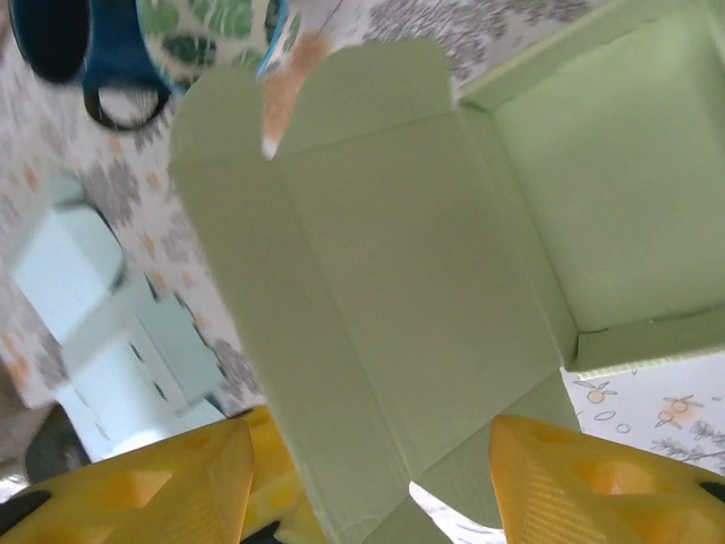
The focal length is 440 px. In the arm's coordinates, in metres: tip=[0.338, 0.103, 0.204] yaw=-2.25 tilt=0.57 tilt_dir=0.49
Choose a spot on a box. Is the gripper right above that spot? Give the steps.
Box: at (428, 252)
Where the gripper would land: (516, 286)
Gap right in the picture ≈ -0.030 m
Gap up in the picture ≈ 0.021 m
Picture right, in the arm's axes = (cos(yaw), sin(yaw)) = (cos(-2.25), sin(-2.25)) = (-0.628, -0.778)
Picture up, in the arm's axes = (-sin(yaw), cos(yaw)) = (0.778, -0.628)
Move = gap right · picture right + gap up · picture up = -0.030 · (-0.628, -0.778) + 0.021 · (0.778, -0.628) = (0.035, 0.010) m
Target = tip + move = (0.338, 0.103) + (0.035, 0.010) = (0.373, 0.113) m
Length of the move = √(0.035² + 0.010²) = 0.036 m
Lined up (within 0.02 m)? 0.036 ≥ 0.02, so no
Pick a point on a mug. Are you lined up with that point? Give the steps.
Mug: at (92, 31)
Where the gripper would land: (516, 286)
Gap right in the picture ≈ -0.245 m
Gap up in the picture ≈ 0.141 m
Picture right, in the arm's axes = (cos(yaw), sin(yaw)) = (cos(-2.25), sin(-2.25)) = (-0.628, -0.778)
Picture up, in the arm's axes = (-sin(yaw), cos(yaw)) = (0.778, -0.628)
Move = gap right · picture right + gap up · picture up = -0.245 · (-0.628, -0.778) + 0.141 · (0.778, -0.628) = (0.264, 0.102) m
Target = tip + move = (0.338, 0.103) + (0.264, 0.102) = (0.602, 0.205) m
Length of the move = √(0.264² + 0.102²) = 0.283 m
Lined up (within 0.02 m)? 0.283 ≥ 0.02, so no
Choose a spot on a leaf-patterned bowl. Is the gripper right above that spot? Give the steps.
Leaf-patterned bowl: at (193, 36)
Where the gripper would land: (516, 286)
Gap right in the picture ≈ -0.225 m
Gap up in the picture ≈ 0.148 m
Picture right, in the arm's axes = (cos(yaw), sin(yaw)) = (cos(-2.25), sin(-2.25)) = (-0.628, -0.778)
Picture up, in the arm's axes = (-sin(yaw), cos(yaw)) = (0.778, -0.628)
Move = gap right · picture right + gap up · picture up = -0.225 · (-0.628, -0.778) + 0.148 · (0.778, -0.628) = (0.256, 0.082) m
Target = tip + move = (0.338, 0.103) + (0.256, 0.082) = (0.594, 0.185) m
Length of the move = √(0.256² + 0.082²) = 0.269 m
Lined up (within 0.02 m)? 0.269 ≥ 0.02, so no
